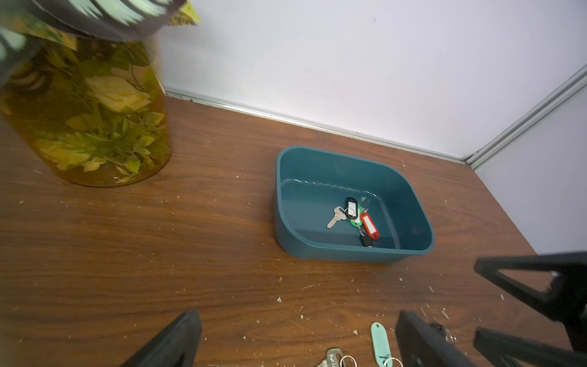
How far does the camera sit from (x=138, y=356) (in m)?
0.069

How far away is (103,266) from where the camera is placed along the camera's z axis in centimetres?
21.9

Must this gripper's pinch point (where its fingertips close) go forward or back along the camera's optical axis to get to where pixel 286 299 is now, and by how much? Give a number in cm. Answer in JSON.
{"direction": "forward", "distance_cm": 16.5}

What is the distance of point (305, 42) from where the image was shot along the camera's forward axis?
39.4cm

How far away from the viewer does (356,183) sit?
40.2 cm

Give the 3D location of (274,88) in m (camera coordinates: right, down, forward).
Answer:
(-0.044, -0.228, 0.458)

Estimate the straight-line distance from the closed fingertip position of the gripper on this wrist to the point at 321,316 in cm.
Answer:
19.2

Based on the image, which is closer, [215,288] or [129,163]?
[215,288]

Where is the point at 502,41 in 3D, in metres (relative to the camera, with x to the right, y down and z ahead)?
(0.428, -0.302, 0.423)

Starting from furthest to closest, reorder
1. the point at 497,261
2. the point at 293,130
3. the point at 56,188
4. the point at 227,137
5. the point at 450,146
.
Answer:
the point at 450,146
the point at 293,130
the point at 227,137
the point at 56,188
the point at 497,261

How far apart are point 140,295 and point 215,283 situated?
0.243 ft

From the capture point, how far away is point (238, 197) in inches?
12.63

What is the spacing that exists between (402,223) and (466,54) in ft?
1.247

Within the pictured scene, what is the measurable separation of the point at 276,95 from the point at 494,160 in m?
0.679

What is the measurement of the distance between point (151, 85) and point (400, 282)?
426 mm

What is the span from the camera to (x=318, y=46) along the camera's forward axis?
0.402 metres

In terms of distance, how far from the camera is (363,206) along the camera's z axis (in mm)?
390

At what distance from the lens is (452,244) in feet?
1.396

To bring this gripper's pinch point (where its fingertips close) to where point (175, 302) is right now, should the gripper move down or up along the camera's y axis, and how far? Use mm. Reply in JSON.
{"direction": "down", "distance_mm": 54}

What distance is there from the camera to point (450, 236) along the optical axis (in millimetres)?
437

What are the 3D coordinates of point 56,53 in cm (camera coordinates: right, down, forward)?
(-19.1, -10.9, 16.6)

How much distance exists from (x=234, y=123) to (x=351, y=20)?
27.9cm

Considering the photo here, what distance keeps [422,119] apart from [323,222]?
0.447 metres

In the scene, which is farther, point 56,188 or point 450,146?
point 450,146

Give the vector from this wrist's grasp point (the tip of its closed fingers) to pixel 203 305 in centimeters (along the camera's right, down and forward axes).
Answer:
(-10.0, 6.1, 13.3)

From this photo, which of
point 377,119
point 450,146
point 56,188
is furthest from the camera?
point 450,146

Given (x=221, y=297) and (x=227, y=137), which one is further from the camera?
(x=227, y=137)
